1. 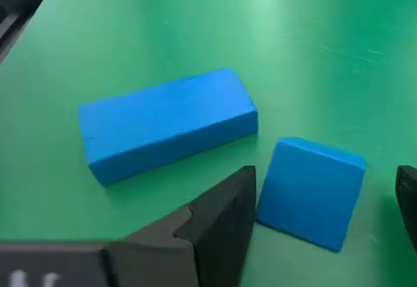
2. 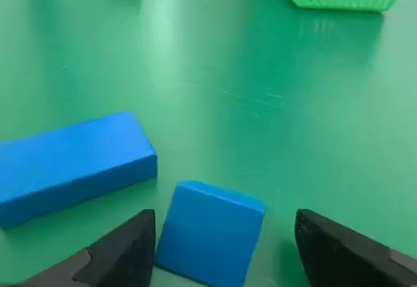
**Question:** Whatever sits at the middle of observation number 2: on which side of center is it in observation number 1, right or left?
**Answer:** right

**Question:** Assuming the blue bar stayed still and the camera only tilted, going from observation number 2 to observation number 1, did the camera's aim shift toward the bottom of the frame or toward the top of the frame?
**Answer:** toward the bottom of the frame

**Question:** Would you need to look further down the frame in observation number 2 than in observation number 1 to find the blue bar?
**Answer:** yes

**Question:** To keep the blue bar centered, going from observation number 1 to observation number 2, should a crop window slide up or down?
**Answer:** down

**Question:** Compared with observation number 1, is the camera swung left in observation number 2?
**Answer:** no

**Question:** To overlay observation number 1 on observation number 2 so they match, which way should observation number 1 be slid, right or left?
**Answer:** left

